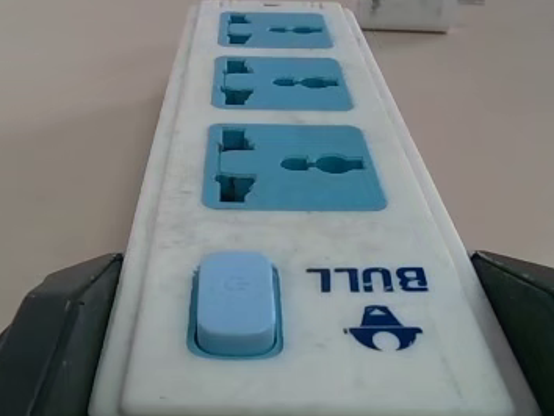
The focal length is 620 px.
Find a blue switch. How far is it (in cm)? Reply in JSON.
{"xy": [237, 294], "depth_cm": 8.5}
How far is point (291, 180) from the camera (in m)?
0.12
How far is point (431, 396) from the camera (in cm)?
7.5
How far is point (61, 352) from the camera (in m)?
0.07
